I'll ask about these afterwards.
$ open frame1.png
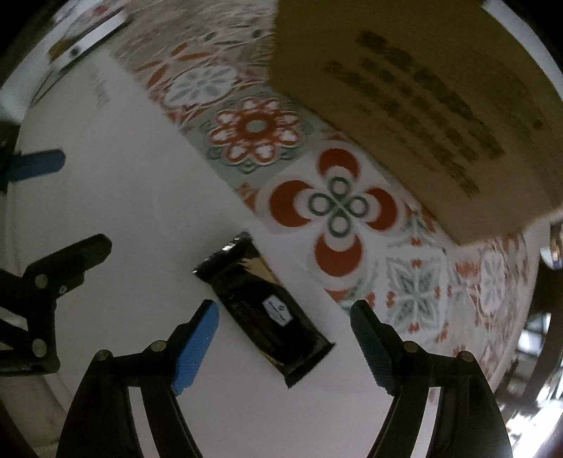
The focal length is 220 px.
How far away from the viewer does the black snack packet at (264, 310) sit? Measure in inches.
roughly 4.5 inches

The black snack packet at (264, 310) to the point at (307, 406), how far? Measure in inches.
roughly 2.9 inches

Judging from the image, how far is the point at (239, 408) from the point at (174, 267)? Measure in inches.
roughly 3.9 inches

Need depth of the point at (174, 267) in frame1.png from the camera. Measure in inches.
roughly 4.7 inches

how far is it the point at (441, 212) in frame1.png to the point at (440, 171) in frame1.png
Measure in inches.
roughly 1.6 inches

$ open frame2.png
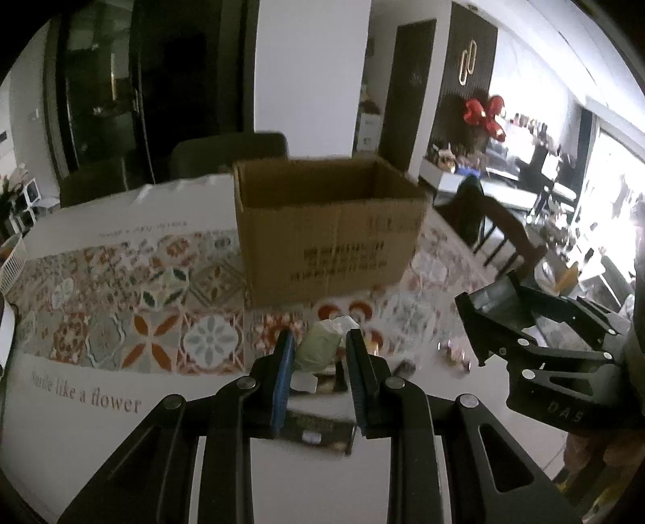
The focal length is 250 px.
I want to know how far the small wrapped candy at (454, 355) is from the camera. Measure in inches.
roughly 10.8 inches

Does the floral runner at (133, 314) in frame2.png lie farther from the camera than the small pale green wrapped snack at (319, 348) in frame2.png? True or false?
true

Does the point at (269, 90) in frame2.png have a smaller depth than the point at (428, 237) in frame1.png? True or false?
false

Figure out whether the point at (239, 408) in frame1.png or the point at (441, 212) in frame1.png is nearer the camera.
the point at (239, 408) in frame1.png

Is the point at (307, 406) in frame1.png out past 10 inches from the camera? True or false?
false

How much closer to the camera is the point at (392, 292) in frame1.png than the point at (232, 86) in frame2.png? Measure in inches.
36.1 inches

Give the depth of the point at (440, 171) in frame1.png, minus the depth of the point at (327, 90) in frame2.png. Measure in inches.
-38.8 inches

